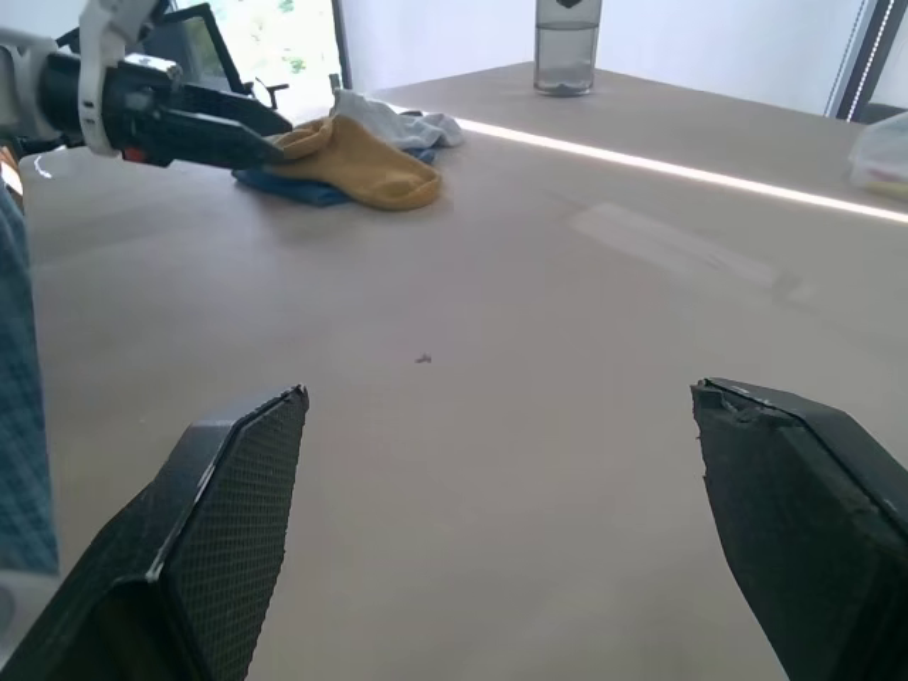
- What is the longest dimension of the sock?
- Around 15.1 cm.
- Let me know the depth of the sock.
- Around 50.6 cm.
